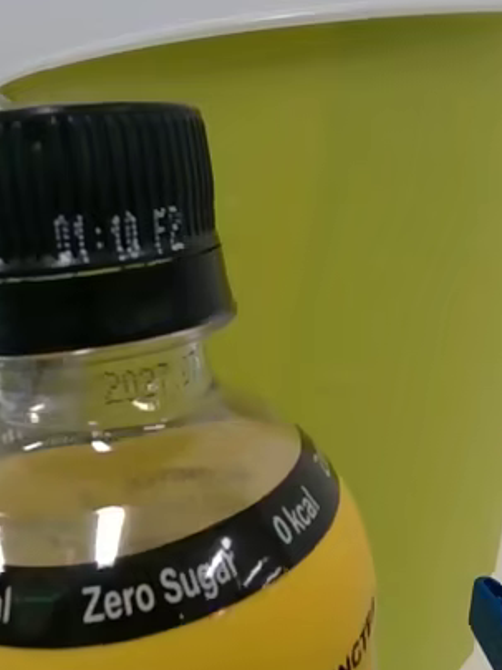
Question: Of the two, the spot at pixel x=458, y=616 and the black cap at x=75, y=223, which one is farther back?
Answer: the spot at pixel x=458, y=616

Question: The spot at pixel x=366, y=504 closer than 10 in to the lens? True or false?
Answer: true

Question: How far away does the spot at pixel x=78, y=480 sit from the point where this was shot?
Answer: 2.4 in

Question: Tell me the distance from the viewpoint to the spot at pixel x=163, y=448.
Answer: 2.6 in

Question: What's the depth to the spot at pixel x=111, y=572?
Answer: 2.3 in

